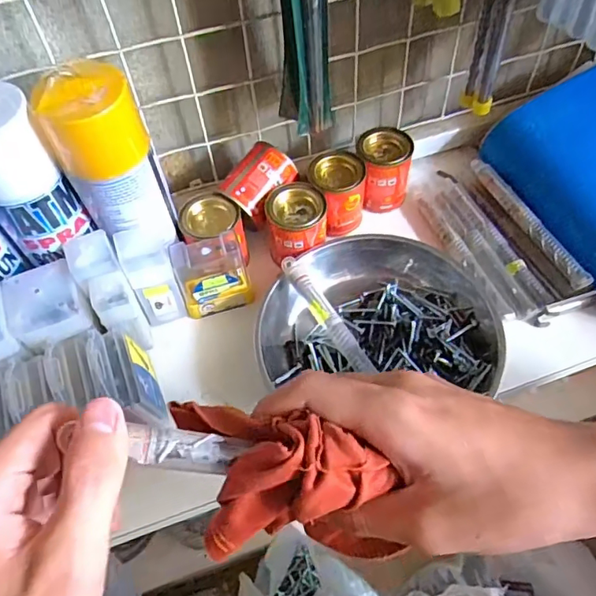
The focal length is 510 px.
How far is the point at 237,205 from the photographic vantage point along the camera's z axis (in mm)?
467

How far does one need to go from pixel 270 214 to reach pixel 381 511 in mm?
297

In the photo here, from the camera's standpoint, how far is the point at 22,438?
206 millimetres

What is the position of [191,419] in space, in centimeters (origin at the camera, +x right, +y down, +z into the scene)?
(-5.3, 6.0, 25.6)

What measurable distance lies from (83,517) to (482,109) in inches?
19.41

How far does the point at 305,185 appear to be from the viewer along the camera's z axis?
48.3cm

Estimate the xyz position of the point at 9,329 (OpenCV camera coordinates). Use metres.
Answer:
(-0.219, 0.024, 0.389)

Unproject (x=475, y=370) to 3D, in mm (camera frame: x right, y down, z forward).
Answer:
(143, 59, 412)

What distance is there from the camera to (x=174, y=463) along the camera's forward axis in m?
0.221

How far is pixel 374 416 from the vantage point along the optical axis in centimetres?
21.8

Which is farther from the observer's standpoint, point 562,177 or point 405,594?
point 405,594

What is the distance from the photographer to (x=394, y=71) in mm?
530

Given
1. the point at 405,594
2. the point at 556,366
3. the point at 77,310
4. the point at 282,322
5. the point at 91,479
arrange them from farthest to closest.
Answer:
the point at 405,594 → the point at 556,366 → the point at 282,322 → the point at 77,310 → the point at 91,479

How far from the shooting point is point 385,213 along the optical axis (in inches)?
21.52

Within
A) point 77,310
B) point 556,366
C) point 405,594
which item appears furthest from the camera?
point 405,594

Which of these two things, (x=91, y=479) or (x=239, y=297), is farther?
(x=239, y=297)

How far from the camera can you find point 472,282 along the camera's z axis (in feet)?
1.499

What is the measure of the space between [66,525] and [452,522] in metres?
0.149

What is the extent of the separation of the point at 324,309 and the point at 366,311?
51 millimetres

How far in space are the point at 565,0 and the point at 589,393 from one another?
0.591 metres

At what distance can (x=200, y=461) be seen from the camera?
22.5 cm

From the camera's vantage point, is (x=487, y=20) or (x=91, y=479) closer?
(x=91, y=479)

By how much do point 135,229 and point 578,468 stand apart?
34.7 cm
